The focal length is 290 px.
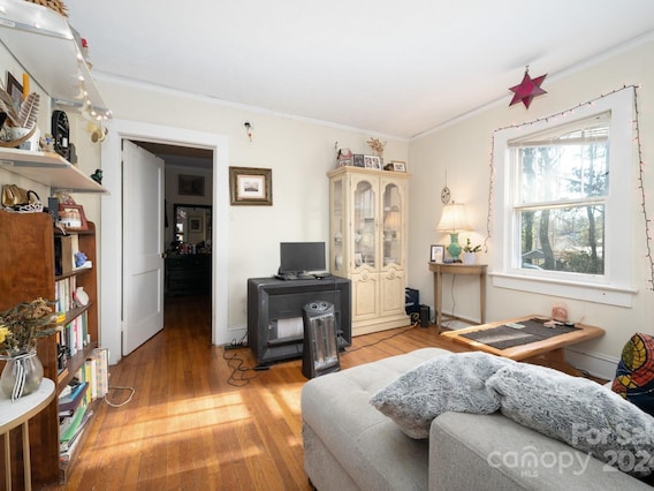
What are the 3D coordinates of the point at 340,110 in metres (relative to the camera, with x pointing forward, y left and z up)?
(3.32, -0.14, 1.52)

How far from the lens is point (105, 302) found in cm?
260

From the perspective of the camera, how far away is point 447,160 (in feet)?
12.1

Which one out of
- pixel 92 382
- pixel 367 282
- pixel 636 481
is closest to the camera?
pixel 636 481

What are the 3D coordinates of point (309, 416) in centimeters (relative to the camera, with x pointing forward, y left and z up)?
(125, 8, -73)

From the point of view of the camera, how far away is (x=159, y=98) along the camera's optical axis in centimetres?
278

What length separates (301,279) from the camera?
9.67 feet

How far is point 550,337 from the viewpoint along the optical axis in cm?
222

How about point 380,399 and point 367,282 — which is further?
point 367,282

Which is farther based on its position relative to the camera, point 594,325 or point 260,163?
point 260,163

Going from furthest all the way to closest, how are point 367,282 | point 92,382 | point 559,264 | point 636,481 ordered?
point 367,282
point 559,264
point 92,382
point 636,481

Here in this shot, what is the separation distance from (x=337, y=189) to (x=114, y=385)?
2.82 meters

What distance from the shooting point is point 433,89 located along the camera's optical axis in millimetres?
2894

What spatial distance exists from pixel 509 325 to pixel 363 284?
1.51 m

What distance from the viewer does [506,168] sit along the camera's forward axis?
308cm

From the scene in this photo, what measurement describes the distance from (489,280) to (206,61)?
346 centimetres

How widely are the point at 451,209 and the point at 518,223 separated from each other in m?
0.67

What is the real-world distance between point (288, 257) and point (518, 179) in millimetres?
2503

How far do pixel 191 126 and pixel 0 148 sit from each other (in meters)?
1.96

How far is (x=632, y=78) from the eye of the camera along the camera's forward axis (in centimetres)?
224

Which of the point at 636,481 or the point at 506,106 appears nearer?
the point at 636,481

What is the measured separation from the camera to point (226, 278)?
3.08 m

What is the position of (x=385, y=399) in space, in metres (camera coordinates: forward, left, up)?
(0.85, -0.17, -0.44)
